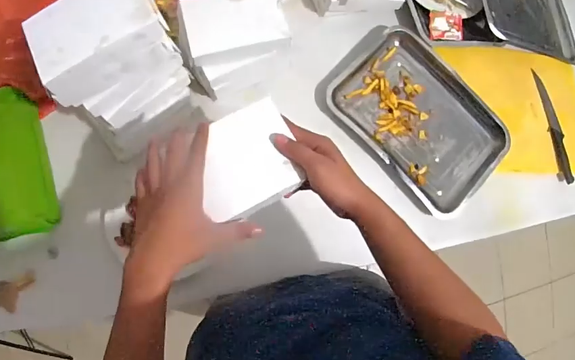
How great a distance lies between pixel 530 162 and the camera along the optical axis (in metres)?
0.858

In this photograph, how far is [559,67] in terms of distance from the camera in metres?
0.908

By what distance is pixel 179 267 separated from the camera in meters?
0.436

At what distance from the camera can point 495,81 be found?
0.880 metres

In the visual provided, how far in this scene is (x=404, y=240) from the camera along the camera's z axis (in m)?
0.472

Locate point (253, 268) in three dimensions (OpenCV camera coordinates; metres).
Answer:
(-0.060, 0.157, 0.729)

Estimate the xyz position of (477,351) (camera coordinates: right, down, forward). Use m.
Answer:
(0.190, 0.156, 0.349)

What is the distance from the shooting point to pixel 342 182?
0.506m

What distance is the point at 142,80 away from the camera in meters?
0.604

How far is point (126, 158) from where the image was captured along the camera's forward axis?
75.0 cm

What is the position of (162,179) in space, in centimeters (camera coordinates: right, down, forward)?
(-14.8, -0.3, 47.8)

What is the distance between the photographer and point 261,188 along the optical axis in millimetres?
505
